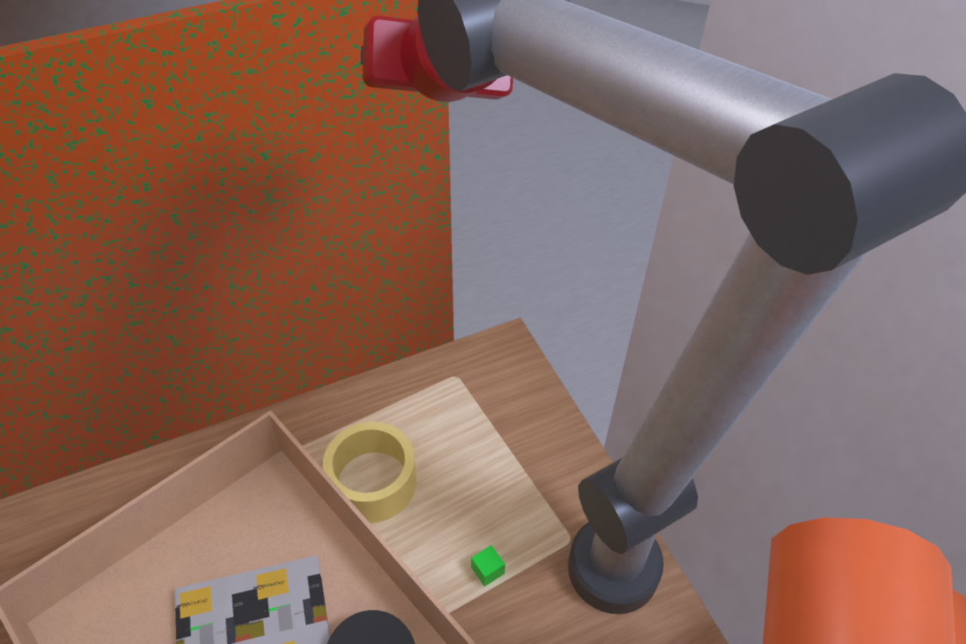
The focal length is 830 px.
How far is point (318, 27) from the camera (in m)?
0.935
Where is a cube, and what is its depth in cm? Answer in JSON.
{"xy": [487, 565], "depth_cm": 82.4}
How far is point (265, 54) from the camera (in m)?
0.931
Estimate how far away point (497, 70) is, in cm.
53.5
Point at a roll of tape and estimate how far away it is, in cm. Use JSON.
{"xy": [369, 443], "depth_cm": 91.9}
